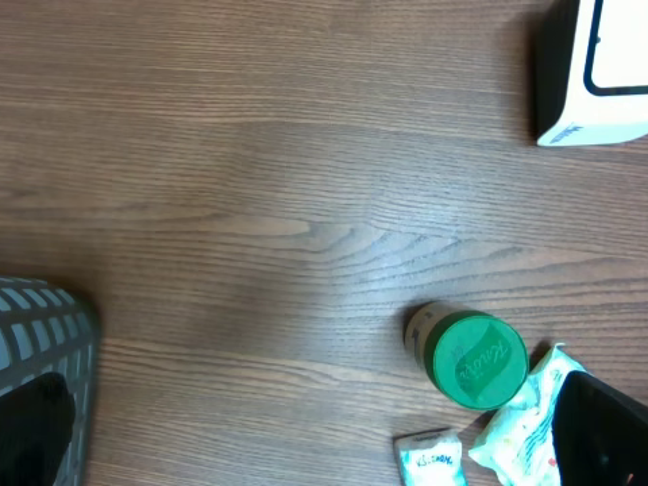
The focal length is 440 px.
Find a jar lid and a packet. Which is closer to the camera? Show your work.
Jar lid: at (478, 370), depth ≈ 29.6 cm
Packet: at (427, 450), depth ≈ 35.3 cm
Compare the depths: 29.6 < 35.3
Answer: jar lid
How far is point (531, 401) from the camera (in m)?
0.092
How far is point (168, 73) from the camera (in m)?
0.395
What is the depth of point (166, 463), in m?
0.388
